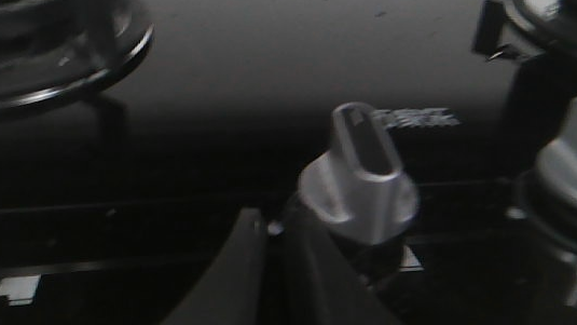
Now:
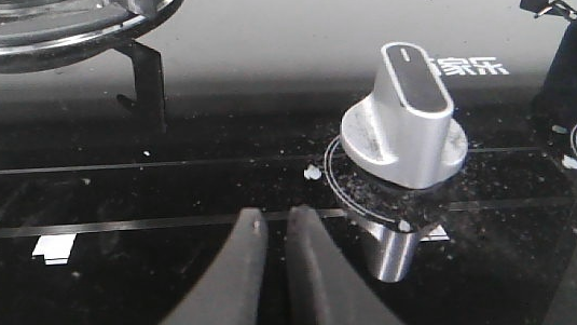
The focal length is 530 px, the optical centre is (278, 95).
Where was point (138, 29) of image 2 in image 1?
[104, 82]
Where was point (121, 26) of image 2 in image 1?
[86, 80]
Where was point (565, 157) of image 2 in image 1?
[511, 207]
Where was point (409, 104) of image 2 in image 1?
[360, 166]
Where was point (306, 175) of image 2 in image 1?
[268, 232]
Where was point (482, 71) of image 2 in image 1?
[435, 122]
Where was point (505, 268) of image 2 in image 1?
[455, 321]
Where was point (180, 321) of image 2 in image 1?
on the gripper
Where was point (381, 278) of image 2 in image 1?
out of view
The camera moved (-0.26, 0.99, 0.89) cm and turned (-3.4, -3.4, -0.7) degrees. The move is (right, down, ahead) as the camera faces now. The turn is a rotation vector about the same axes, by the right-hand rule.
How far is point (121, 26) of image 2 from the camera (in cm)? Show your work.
Match in image 1: (86, 80)
Lens distortion: small
Corrected for the turn = (86, 80) rotated by (3.4, 3.4, 0.7) degrees = (121, 47)
Parallax in y = 47 - 26 = 21 px
Pixels from centre = 47 - 95 = -48 px
Depth = (focal length × move down - pixels from centre × move ahead) / parallax = (530 × 0.99 - (-48) × 0.89) / 21 = (524.7 - (-42.72)) / 21 = 567.42 / 21 = 27.0 cm
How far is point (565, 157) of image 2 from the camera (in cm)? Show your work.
Match in image 1: (511, 207)
Lens distortion: small
Corrected for the turn = (511, 207) rotated by (3.4, 3.4, 0.7) degrees = (546, 180)
Parallax in y = 180 - 157 = 23 px
Pixels from centre = 180 - 95 = 85 px
Depth = (focal length × move down - pixels from centre × move ahead) / parallax = (530 × 0.99 - 85 × 0.89) / 23 = (524.7 - 75.65) / 23 = 449.05 / 23 = 19.5 cm
